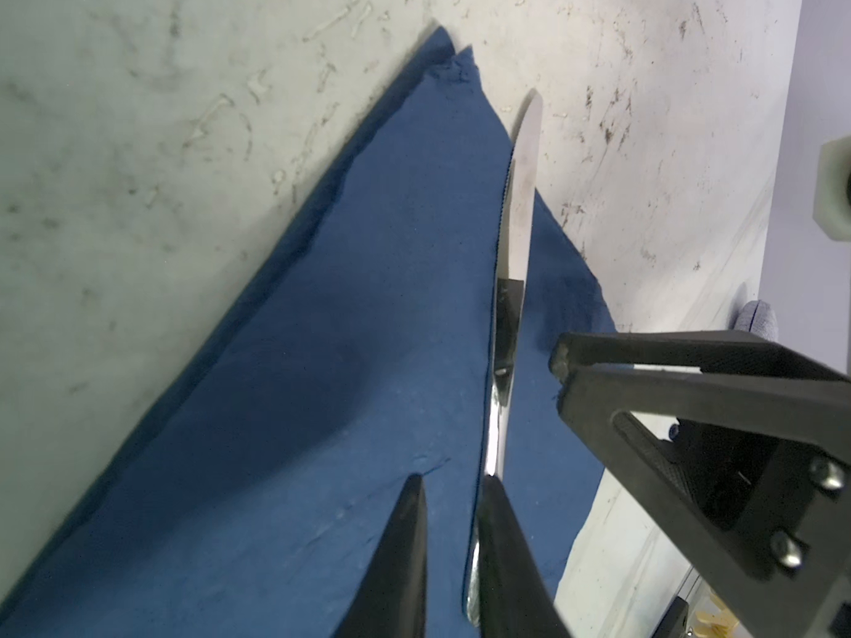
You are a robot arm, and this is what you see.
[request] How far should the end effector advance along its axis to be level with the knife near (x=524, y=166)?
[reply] 8.4 centimetres.
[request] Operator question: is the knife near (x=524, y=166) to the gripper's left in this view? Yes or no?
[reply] no
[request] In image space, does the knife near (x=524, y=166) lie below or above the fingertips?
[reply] Above.
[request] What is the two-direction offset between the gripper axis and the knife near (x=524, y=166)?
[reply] 2.5 centimetres right, then 5.0 centimetres up.
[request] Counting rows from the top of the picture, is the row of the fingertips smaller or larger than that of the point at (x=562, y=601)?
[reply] Smaller.
